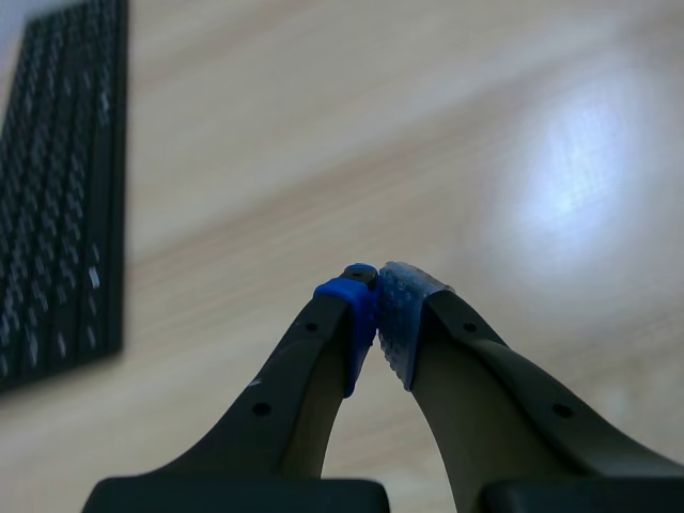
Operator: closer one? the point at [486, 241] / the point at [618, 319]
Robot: The point at [618, 319].
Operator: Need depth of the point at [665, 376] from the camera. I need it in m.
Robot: 0.160 metres.
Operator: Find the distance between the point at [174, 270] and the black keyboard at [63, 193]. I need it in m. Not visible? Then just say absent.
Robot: 0.126 metres.
